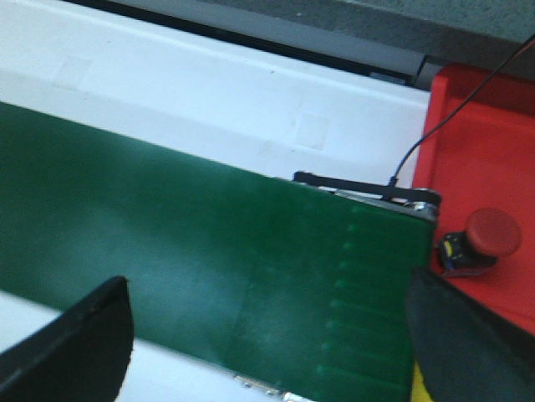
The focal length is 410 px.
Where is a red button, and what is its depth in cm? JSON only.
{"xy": [493, 230], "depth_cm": 29.6}
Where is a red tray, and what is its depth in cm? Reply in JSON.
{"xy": [478, 161], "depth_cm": 40.9}
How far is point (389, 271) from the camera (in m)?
0.293
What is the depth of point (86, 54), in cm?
47.7
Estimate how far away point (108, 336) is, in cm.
9.8
